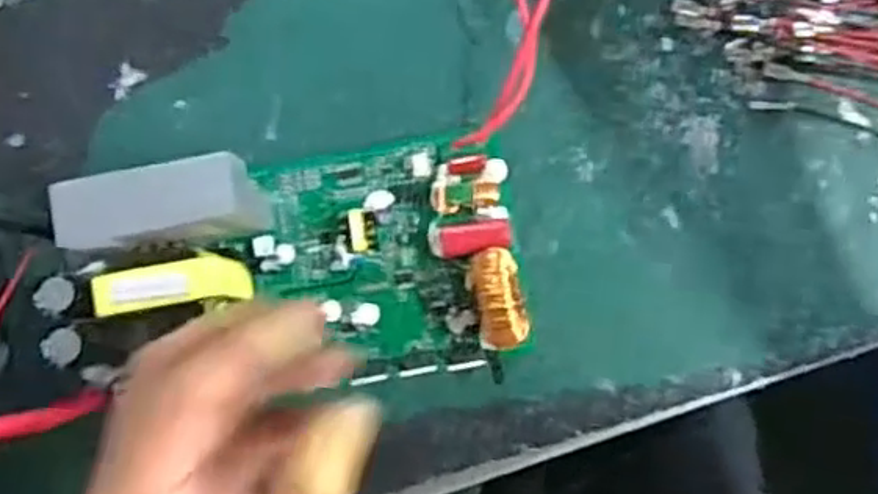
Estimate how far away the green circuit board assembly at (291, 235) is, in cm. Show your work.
Opposite edges: (33, 292), (518, 260)
True size: about 19.0 cm
Apparent size = sqrt((518 - 33)^2 + (292 - 260)^2) = 486 px
Focal length: about 910 px
Depth = focal length * true size / apparent size = 910 * 19.0 / 486 = 35.6 cm
